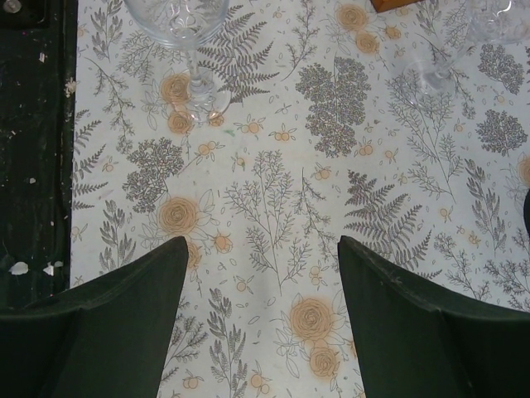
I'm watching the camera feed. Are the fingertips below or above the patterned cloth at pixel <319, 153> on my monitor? below
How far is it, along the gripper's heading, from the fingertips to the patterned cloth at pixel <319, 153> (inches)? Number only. 7.7
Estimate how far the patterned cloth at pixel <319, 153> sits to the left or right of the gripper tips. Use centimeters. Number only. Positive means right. 6.1
